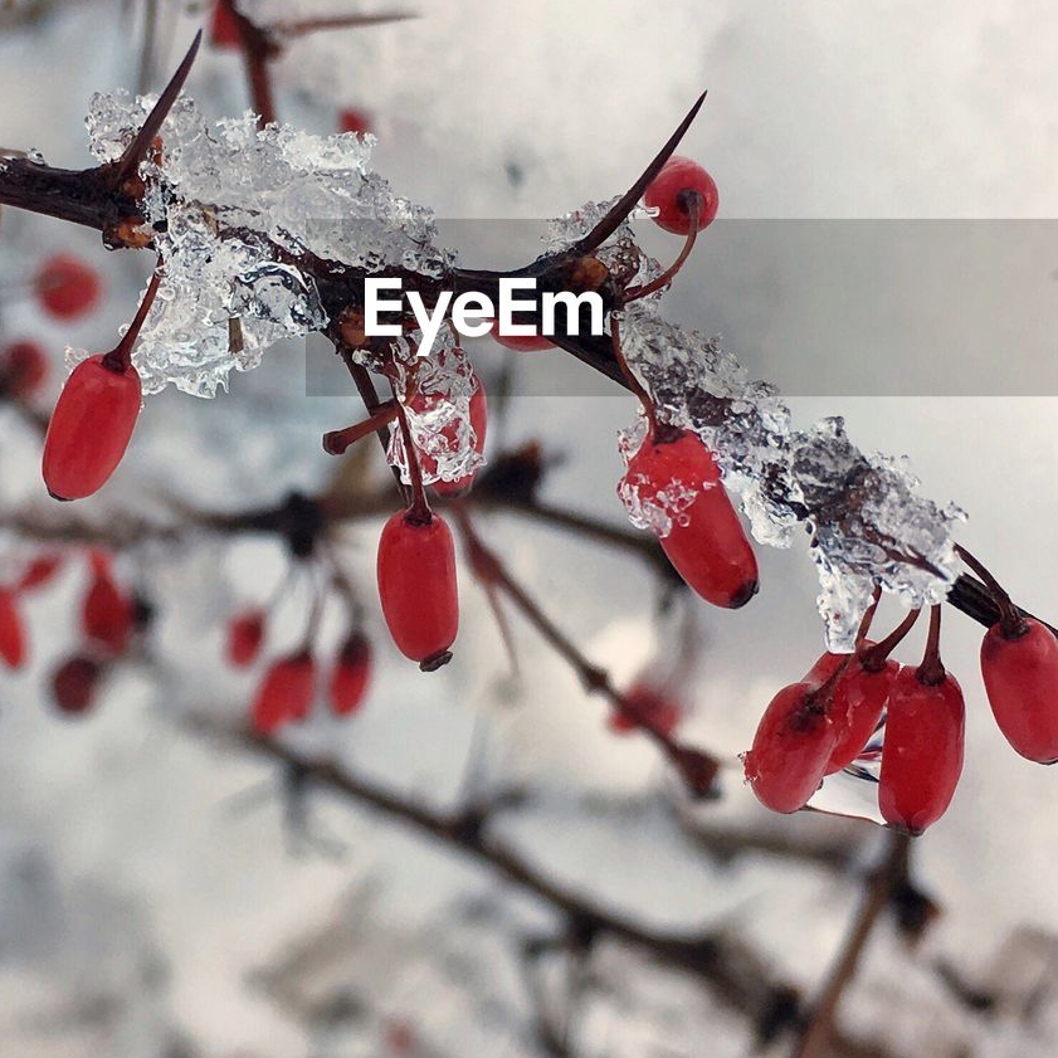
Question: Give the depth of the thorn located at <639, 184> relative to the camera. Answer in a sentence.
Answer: From the viewpoint of this photo, the thorn located at <639, 184> is 3.1 in away.

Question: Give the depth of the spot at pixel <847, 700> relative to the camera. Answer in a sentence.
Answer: From the viewpoint of this photo, the spot at pixel <847, 700> is 3.6 in away.

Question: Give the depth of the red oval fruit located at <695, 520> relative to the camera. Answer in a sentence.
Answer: From the viewpoint of this photo, the red oval fruit located at <695, 520> is 3.4 in away.

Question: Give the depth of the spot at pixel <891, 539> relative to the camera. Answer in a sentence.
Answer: From the viewpoint of this photo, the spot at pixel <891, 539> is 3.3 in away.

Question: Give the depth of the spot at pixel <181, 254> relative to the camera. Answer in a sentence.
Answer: From the viewpoint of this photo, the spot at pixel <181, 254> is 3.5 in away.

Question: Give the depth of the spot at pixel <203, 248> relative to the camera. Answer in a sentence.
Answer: From the viewpoint of this photo, the spot at pixel <203, 248> is 3.5 in away.

